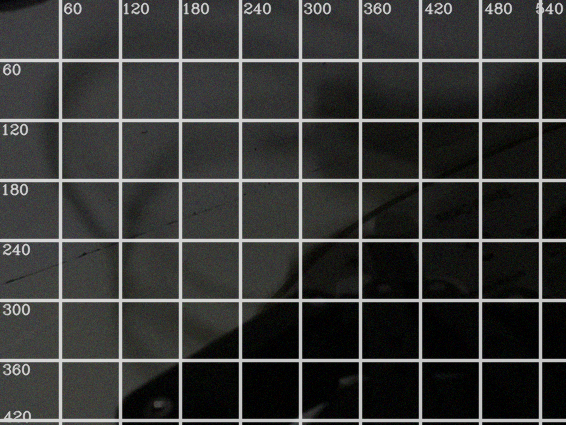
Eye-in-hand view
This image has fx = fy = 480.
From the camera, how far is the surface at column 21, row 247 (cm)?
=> Maybe 22.1cm.
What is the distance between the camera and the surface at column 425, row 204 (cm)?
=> Looks like 23.7cm.
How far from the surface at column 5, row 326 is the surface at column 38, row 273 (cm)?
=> Estimated: 2.7cm.
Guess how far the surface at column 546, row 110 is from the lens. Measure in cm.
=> 26.2cm from the camera.
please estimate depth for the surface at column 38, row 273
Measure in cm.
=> 23.0cm.
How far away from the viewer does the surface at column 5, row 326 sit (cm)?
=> About 21.9cm from the camera.
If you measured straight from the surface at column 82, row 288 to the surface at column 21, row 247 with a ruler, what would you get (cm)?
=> It's about 3.2cm.
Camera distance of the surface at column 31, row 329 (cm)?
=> 21.8cm from the camera.
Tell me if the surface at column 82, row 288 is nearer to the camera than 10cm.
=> No
